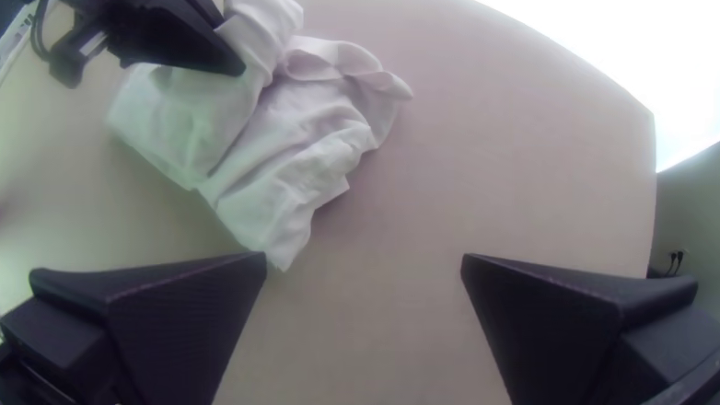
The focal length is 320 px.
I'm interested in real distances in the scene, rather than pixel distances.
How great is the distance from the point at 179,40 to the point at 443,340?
29.2cm

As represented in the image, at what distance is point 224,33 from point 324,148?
0.098 meters

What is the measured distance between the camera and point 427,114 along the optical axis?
11.40 inches

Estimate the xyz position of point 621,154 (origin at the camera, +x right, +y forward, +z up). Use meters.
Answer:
(0.324, 0.290, 0.053)

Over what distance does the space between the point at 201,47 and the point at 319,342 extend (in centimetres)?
23.2

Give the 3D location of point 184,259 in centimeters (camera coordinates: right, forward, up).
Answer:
(-15.7, 25.1, -5.3)

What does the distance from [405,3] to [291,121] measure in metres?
0.253

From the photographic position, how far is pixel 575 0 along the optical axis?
35.5 cm

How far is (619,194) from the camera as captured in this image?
0.911ft

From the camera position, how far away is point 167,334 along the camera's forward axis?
0.178 ft

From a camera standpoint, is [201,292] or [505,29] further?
[505,29]

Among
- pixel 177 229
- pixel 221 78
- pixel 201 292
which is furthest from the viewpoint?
pixel 177 229

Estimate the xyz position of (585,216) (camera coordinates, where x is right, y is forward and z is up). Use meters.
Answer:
(0.235, 0.271, -0.019)

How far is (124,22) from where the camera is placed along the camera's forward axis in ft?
0.409

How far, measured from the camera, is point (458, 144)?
28.4 cm

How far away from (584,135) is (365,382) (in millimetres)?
344

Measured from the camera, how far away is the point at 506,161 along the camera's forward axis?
0.281 m

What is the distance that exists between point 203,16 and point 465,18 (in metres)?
0.302

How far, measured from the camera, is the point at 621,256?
0.261 metres

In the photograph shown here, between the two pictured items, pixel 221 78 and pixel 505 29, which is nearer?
pixel 221 78

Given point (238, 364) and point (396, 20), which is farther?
point (396, 20)

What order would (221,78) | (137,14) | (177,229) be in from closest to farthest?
(137,14), (221,78), (177,229)

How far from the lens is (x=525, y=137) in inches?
11.35
